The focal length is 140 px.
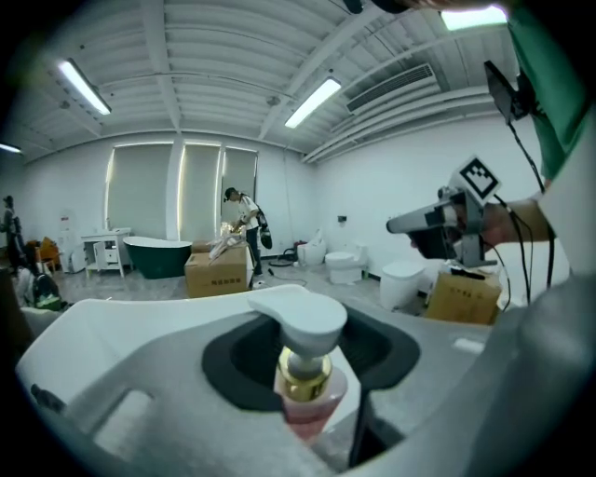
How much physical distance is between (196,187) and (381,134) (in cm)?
366.4

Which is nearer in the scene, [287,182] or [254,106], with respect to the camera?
[254,106]

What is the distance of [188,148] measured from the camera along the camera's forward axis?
84.89 inches

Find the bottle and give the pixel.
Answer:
(306, 391)

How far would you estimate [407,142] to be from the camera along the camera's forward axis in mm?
1664

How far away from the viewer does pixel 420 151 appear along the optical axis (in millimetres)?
1522

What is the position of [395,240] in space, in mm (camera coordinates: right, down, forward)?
(1415, 113, 1993)

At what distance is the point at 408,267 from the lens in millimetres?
1455

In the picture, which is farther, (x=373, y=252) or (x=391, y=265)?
(x=373, y=252)

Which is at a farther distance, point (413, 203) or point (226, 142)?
point (226, 142)

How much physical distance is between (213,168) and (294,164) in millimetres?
1922

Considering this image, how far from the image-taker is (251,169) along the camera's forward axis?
9.772 feet

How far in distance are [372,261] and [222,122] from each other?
3.930m

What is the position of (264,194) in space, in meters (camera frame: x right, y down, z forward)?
(-0.919, -0.909, 3.111)

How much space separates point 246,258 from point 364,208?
215.2 cm

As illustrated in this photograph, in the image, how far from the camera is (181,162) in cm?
210.7

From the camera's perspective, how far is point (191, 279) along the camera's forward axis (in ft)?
4.338

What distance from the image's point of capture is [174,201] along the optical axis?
2.115 meters
